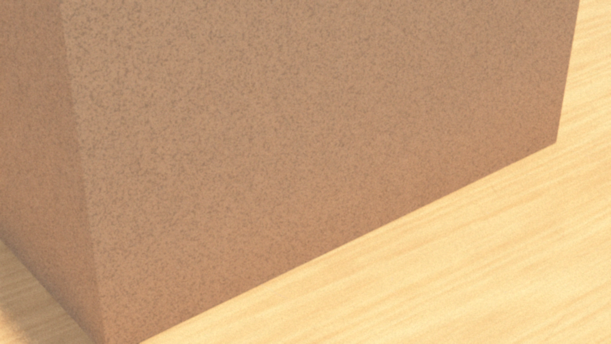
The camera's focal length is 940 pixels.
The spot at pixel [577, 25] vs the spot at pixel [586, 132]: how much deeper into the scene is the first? ~185 mm
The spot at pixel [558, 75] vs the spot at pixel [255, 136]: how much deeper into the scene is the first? ~167 mm
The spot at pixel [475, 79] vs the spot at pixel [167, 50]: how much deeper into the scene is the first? ~166 mm
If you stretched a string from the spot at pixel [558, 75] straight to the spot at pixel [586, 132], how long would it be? ~72 mm
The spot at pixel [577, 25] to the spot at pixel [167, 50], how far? ~573 mm
